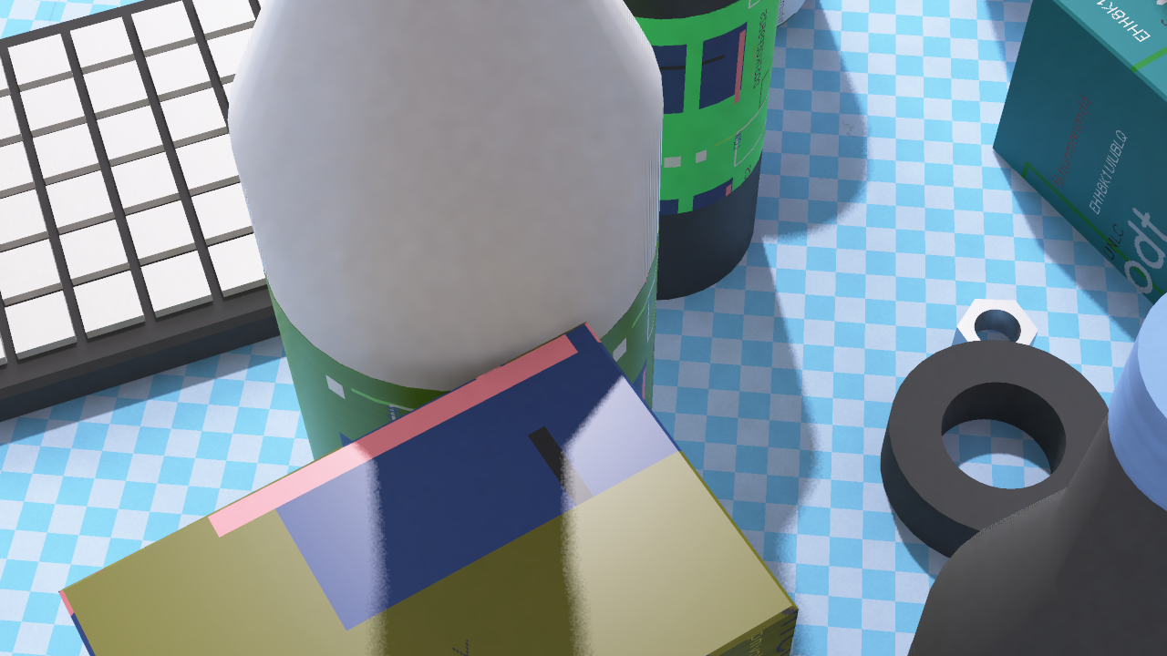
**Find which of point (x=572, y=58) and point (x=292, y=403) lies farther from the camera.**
point (x=292, y=403)

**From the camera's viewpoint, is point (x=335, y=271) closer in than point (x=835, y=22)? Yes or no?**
yes

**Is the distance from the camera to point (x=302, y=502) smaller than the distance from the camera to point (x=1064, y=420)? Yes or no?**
yes

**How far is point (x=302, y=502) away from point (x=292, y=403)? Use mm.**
about 203 mm

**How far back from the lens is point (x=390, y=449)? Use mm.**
about 311 mm

